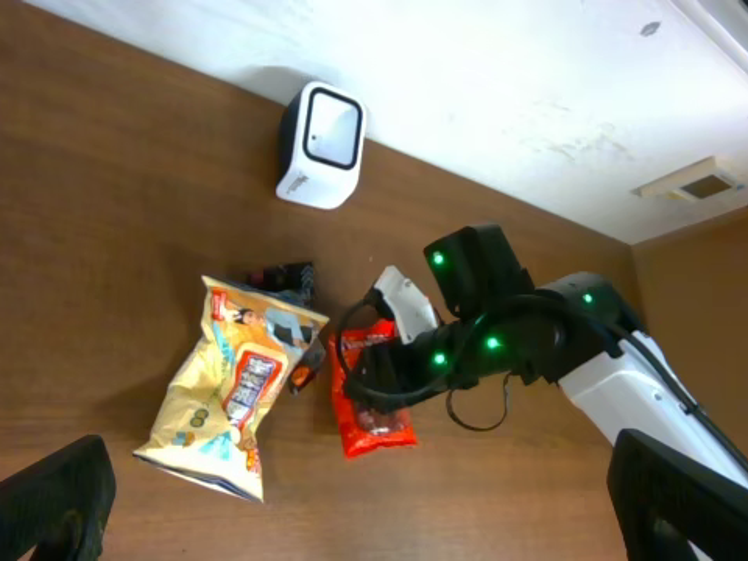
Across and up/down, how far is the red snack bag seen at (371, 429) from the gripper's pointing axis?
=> right: 0.6 cm and down: 29.8 cm
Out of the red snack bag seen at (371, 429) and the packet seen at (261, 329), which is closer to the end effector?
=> packet
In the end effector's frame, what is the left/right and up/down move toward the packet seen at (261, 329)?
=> left: 9.7 cm and down: 17.5 cm
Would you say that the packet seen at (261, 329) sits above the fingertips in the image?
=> yes
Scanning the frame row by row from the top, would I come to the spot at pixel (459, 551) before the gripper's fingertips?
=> no
